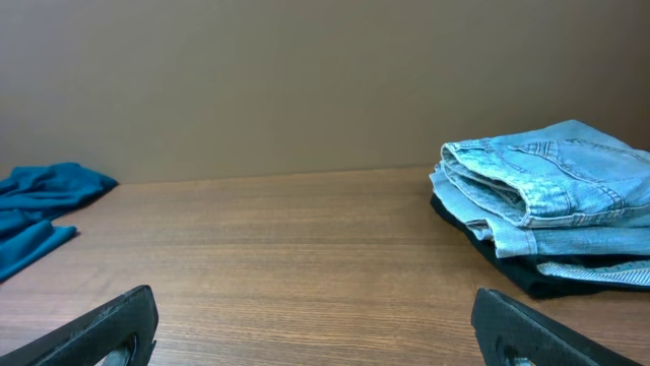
Question: Please report the distance between the lens and the spot at (425, 22). Report lengths in inches. Round it.
Answer: Approximately 19 inches.

Question: Please tell me the depth of the black garment near (528, 277) as seen from the camera. Report lengths in inches. Round it.
Answer: Approximately 12 inches.

Question: does the camera sit more than 5 inches from the spot at (573, 219)
(yes/no)
Answer: Yes.

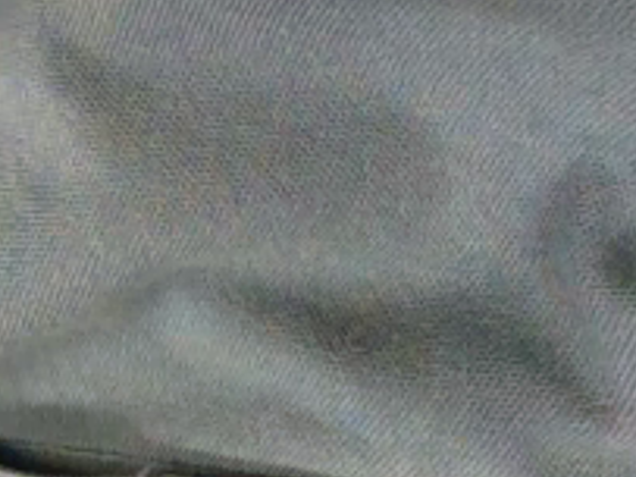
Question: Please report the distance between the lens and the spot at (92, 431). Report lengths in inches. Round it.
Answer: Approximately 8 inches.

Question: Please tell me the depth of the spot at (402, 32) as seen from the camera. Report lengths in inches. Round it.
Answer: Approximately 7 inches.

Question: does the camera sit more than 4.8 inches from the spot at (258, 233)
(yes/no)
Answer: Yes.

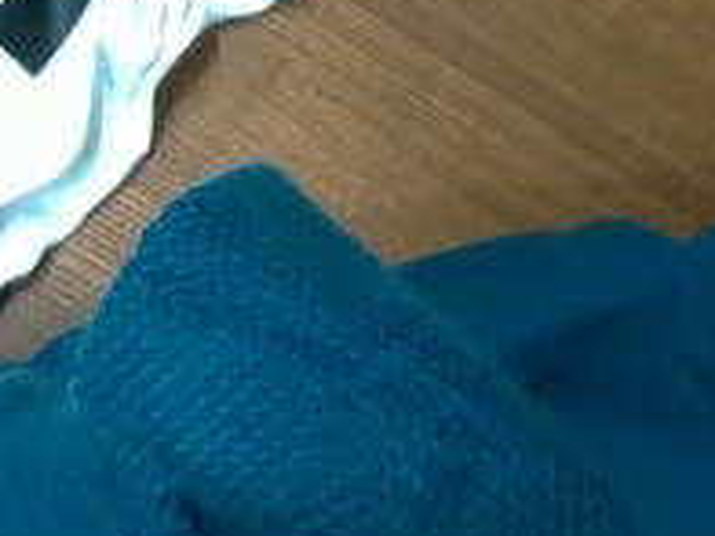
Question: Please report the distance between the lens and the spot at (5, 231). Report lengths in inches. Round it.
Answer: Approximately 14 inches.

Question: Please tell me the depth of the spot at (366, 461) as seen from the camera. Report lengths in inches. Round it.
Answer: Approximately 3 inches.

Question: does the camera sit more than 10 inches from the spot at (713, 268)
(yes/no)
Answer: Yes.

